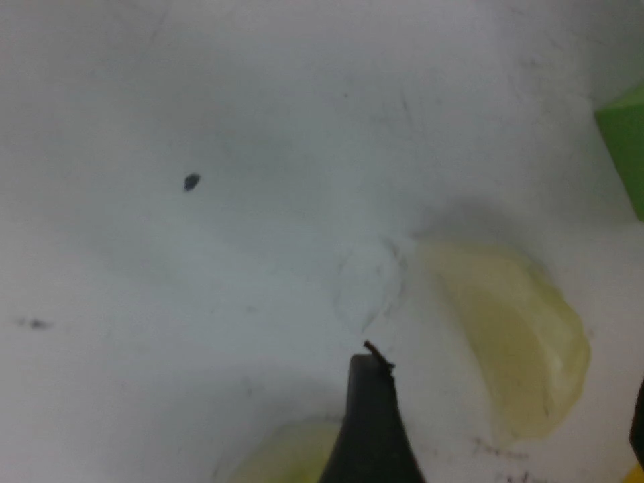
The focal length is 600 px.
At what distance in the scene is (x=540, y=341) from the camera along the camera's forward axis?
175 millimetres

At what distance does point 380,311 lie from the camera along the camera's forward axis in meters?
0.163

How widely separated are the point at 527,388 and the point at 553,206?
52mm

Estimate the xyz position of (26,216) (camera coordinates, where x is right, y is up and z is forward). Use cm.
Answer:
(-6.9, 0.6, 13.8)

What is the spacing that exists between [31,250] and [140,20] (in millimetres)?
61

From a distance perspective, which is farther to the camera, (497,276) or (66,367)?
(497,276)

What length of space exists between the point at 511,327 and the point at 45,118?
0.435 feet

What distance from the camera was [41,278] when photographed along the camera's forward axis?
0.139 m

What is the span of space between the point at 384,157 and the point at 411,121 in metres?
0.013

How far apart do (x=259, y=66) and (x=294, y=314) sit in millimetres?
64

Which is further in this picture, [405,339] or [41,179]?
[405,339]

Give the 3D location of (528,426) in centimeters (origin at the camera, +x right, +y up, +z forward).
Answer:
(5.8, -5.3, 17.6)

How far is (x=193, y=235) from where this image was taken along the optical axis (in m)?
0.149

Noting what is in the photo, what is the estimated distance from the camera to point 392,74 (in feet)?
0.535

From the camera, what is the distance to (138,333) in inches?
5.71

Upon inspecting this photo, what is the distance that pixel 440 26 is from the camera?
16.7 cm

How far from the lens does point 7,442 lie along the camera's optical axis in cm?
13.7

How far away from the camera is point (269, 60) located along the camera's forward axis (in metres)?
0.154

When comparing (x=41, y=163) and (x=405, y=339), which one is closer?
(x=41, y=163)

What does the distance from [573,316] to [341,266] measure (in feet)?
0.234

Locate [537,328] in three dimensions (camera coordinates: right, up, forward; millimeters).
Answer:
(60, -24, 174)
